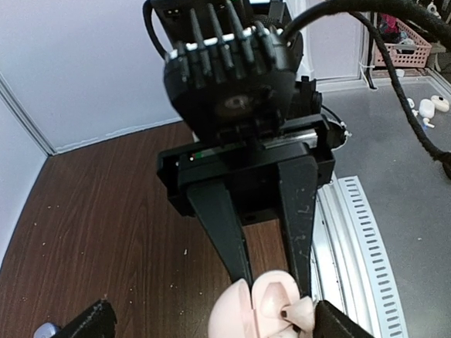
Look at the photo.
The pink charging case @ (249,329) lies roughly 1.5 centimetres from the fingertips.
